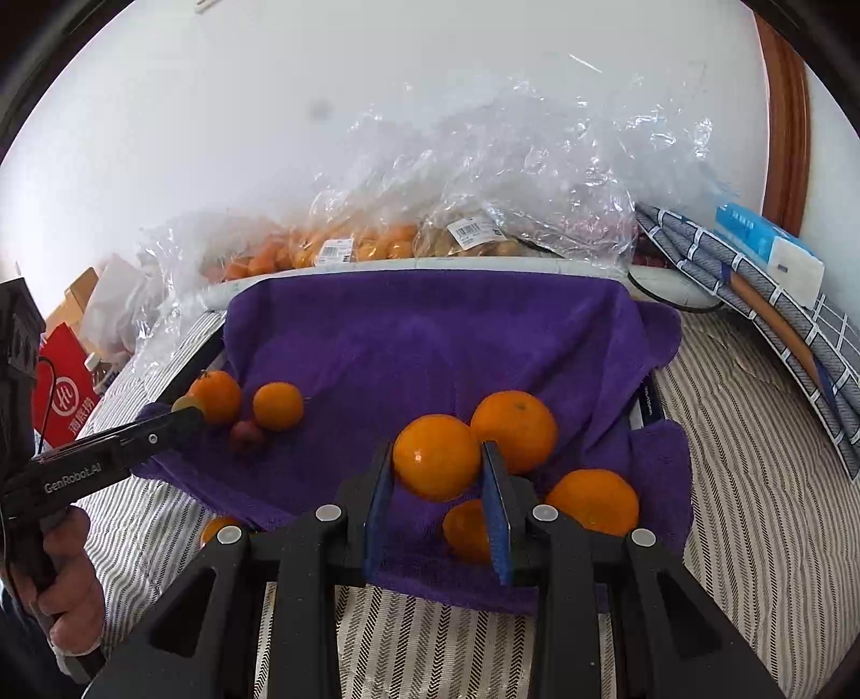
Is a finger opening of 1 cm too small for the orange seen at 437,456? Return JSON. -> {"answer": true}
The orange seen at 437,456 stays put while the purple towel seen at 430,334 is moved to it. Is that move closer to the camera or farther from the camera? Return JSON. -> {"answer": "closer"}
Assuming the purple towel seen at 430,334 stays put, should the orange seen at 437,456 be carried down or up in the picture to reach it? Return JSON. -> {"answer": "up"}
